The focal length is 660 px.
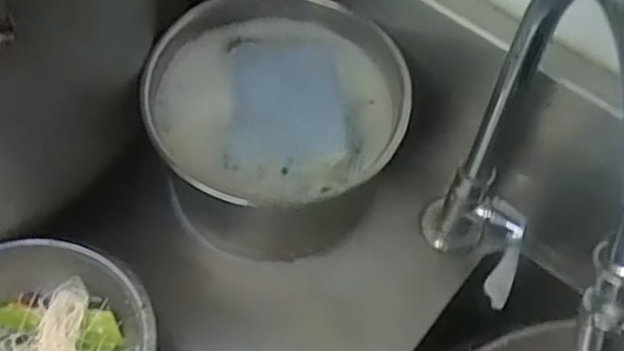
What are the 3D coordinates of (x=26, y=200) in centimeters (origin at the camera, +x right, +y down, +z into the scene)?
(-19.2, 1.7, 44.2)

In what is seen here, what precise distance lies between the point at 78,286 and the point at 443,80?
0.969ft

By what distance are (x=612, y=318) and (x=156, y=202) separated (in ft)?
1.061

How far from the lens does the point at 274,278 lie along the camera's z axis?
47.5cm

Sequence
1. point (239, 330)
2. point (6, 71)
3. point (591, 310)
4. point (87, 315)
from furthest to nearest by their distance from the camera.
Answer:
point (239, 330)
point (87, 315)
point (6, 71)
point (591, 310)

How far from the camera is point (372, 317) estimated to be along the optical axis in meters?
0.470

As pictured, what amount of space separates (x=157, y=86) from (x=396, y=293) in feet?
0.740

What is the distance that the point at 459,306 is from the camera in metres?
0.479

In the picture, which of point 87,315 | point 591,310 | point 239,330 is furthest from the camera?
point 239,330

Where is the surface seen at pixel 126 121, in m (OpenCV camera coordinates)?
(-0.124, -0.036, 0.438)

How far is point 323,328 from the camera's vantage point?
46.1 centimetres

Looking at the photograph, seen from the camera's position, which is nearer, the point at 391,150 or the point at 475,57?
the point at 391,150

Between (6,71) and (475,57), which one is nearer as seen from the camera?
(6,71)

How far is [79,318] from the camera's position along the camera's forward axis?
41.5 cm

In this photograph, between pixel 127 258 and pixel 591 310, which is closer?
pixel 591 310

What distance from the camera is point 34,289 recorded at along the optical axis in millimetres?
438

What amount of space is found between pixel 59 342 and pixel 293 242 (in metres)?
0.170

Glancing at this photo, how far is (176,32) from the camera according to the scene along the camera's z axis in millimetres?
457

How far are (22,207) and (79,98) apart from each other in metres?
0.107

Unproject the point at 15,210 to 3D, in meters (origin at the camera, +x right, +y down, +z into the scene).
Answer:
(-0.200, 0.023, 0.442)

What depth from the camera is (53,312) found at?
411 millimetres

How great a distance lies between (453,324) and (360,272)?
7.6 centimetres

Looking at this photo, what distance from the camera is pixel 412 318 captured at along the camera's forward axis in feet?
1.550
